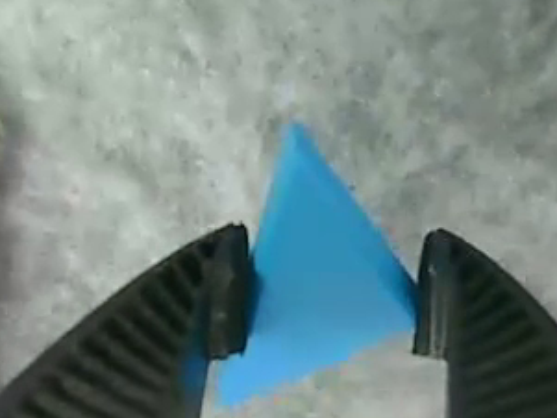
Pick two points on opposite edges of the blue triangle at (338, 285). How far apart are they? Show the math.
Actual span ≈ 2.5 cm
Opposite edges: (251, 262), (416, 307)
Span in pixels = √((416 - 251)² + (307 - 262)²) = 171 px
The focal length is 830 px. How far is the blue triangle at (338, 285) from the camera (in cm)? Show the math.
Distance = focal length · actual span / span in pixels = 830 · 2.5 / 171 = 12.1 cm
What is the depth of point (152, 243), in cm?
15.7
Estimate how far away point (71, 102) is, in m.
0.146
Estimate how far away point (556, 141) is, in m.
0.148
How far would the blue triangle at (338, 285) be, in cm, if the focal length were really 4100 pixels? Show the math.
Distance = focal length · actual span / span in pixels = 4100 · 2.5 / 171 = 59.9 cm
